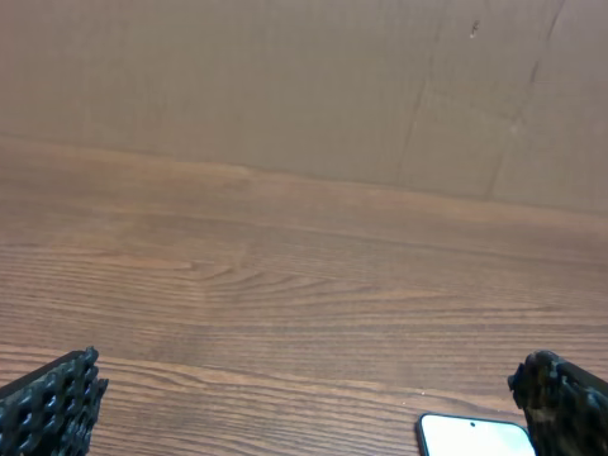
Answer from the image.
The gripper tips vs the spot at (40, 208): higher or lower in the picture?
Lower.
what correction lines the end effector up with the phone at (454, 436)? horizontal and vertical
Right by 10.5 centimeters, then down by 17.1 centimeters.
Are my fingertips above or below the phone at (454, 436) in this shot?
Above.
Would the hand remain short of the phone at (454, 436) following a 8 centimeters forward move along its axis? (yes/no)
Yes.
